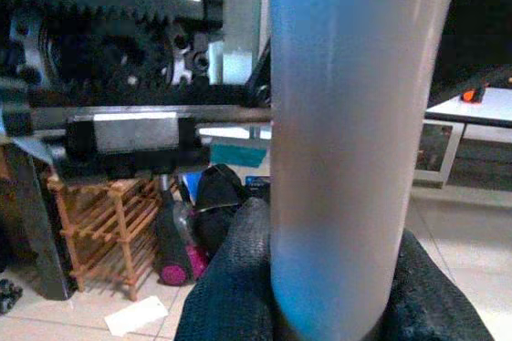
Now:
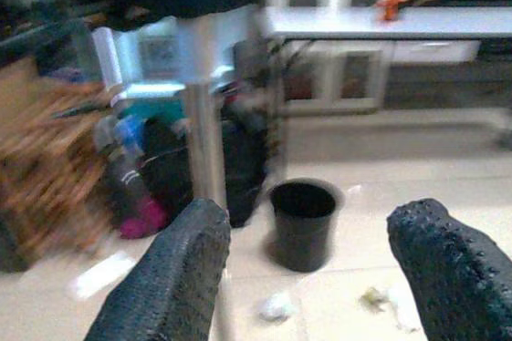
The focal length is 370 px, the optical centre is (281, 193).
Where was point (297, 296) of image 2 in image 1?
out of view
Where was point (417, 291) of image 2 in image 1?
on the gripper
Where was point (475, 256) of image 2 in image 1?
on the gripper
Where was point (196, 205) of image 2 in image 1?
on the gripper
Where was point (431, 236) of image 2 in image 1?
on the gripper
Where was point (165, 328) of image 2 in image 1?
on the gripper
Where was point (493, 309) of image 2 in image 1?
on the gripper
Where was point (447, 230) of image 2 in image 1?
on the gripper
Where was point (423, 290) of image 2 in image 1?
on the gripper
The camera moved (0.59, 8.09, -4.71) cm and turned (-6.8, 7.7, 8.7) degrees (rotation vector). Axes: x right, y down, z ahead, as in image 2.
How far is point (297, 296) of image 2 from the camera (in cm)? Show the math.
Match in image 1: out of view, so can't triangulate
Depth by eye: about 111.4 cm
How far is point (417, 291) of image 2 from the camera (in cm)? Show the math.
Match in image 1: it moves with the camera, so can't triangulate
Depth by eye: about 8.6 cm
